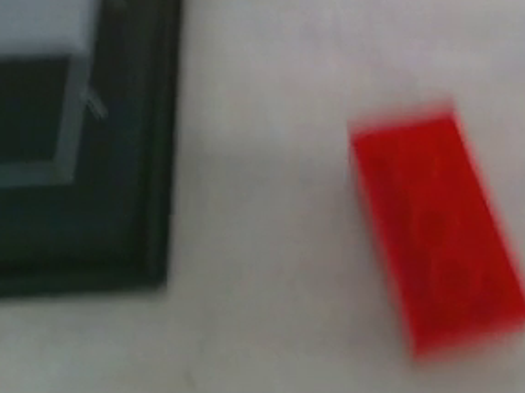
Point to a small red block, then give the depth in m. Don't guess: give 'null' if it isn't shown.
x=439, y=230, 0.19 metres
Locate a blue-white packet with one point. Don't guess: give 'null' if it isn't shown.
null
